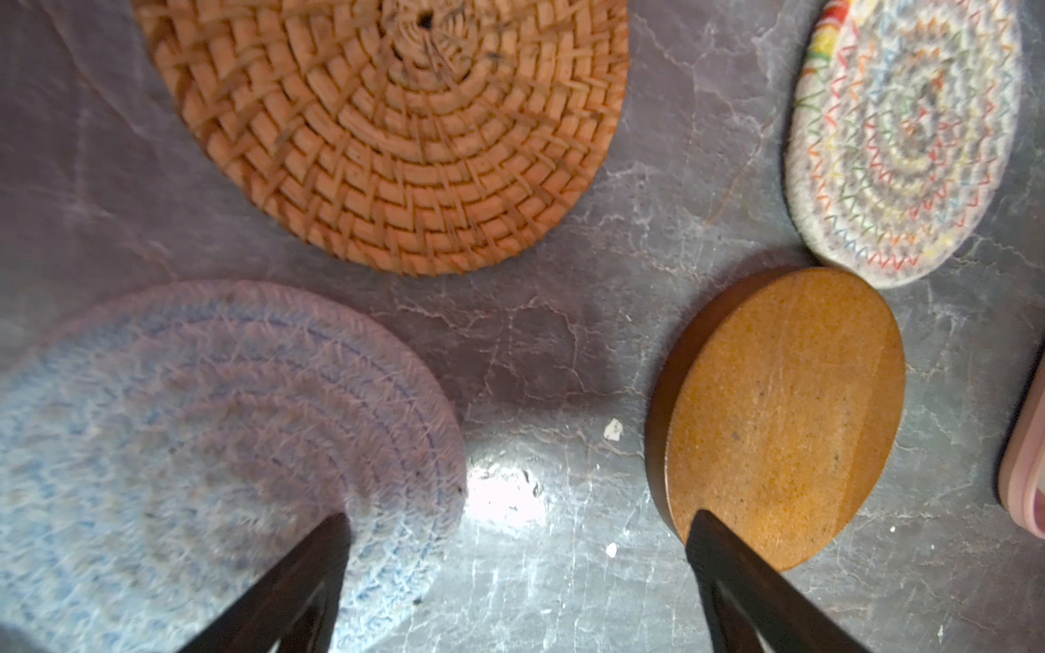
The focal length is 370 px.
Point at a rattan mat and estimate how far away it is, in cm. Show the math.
Location: (395, 123)
Opposite edges: (196, 137), (612, 137)
Apparent size = 612 − 196 = 416 px
Real size ≈ 9.6 cm
Depth = focal length × real size ÷ apparent size = 370 × 9.6 ÷ 416 = 8.5 cm
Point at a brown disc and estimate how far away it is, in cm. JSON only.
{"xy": [785, 412], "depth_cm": 12.8}
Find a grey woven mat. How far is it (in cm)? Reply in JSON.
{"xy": [197, 442], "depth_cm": 9.1}
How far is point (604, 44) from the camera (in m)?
0.096
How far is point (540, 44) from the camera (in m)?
0.092
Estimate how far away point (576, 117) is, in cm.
9.7
